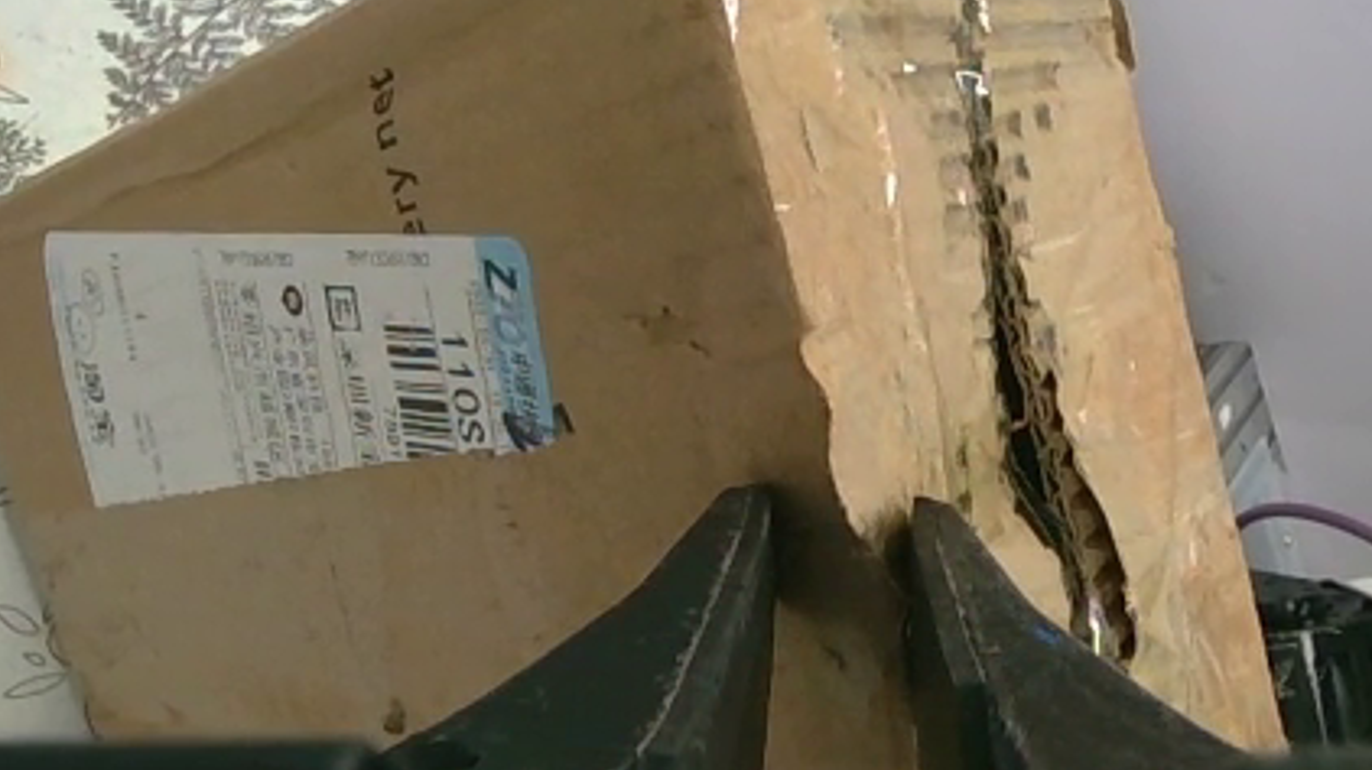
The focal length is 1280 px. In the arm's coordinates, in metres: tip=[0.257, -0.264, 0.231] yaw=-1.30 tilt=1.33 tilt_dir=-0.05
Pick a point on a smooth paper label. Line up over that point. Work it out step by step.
Smooth paper label: at (232, 359)
Where the gripper would land: (82, 622)
Gap right in the image ≈ -0.026 m (measured parallel to the ground, though from here the point appears right of the landing spot)
Gap up in the image ≈ 0.032 m
Image right, in the arm's axes = (cos(yaw), sin(yaw)) = (cos(-1.30), sin(-1.30)) = (0.267, -0.964)
Image up, in the arm's axes = (-sin(yaw), cos(yaw)) = (0.964, 0.267)
Move = gap right × image right + gap up × image up = -0.026 × (0.267, -0.964) + 0.032 × (0.964, 0.267) = (0.024, 0.034) m
New position = tip + move = (0.257, -0.264) + (0.024, 0.034) = (0.281, -0.230) m
Distance to move = √(0.024² + 0.034²) = 0.042 m
Lined up already (within 0.02 m)? 0.042 ≥ 0.02, so no
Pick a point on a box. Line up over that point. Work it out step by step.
Box: at (788, 95)
Where the gripper would land: (82, 622)
Gap right in the image ≈ -0.022 m (measured parallel to the ground, though from here the point appears right of the landing spot)
Gap up in the image ≈ 0.043 m
Image right, in the arm's axes = (cos(yaw), sin(yaw)) = (cos(-1.30), sin(-1.30)) = (0.267, -0.964)
Image up, in the arm's axes = (-sin(yaw), cos(yaw)) = (0.964, 0.267)
Move = gap right × image right + gap up × image up = -0.022 × (0.267, -0.964) + 0.043 × (0.964, 0.267) = (0.036, 0.033) m
New position = tip + move = (0.257, -0.264) + (0.036, 0.033) = (0.293, -0.231) m
Distance to move = √(0.036² + 0.033²) = 0.049 m
Lined up already (within 0.02 m)? 0.049 ≥ 0.02, so no
